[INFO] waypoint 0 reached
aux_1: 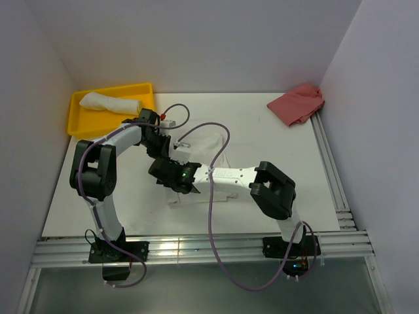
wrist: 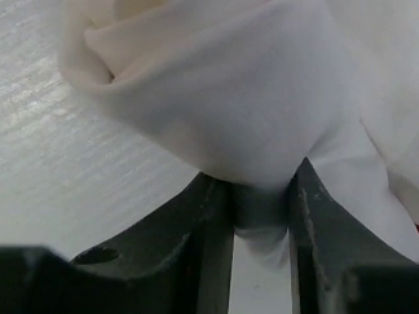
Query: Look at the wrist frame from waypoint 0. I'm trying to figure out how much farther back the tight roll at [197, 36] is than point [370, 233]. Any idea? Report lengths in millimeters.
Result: approximately 36 mm
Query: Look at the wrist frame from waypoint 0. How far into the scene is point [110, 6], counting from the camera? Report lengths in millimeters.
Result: approximately 130 mm
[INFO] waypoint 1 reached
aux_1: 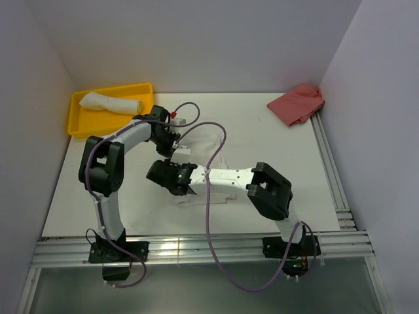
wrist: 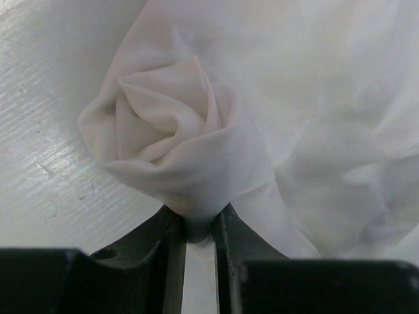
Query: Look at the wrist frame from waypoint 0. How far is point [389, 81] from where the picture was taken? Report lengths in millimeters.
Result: approximately 162 mm
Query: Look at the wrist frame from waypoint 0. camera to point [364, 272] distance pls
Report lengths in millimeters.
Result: approximately 33 mm
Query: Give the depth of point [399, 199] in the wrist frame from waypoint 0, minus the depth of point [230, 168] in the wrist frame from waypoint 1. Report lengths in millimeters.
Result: 41 mm
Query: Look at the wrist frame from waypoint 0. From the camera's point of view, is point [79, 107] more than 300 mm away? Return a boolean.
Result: false
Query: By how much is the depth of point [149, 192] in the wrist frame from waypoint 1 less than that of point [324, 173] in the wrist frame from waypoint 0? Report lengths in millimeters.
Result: 22 mm
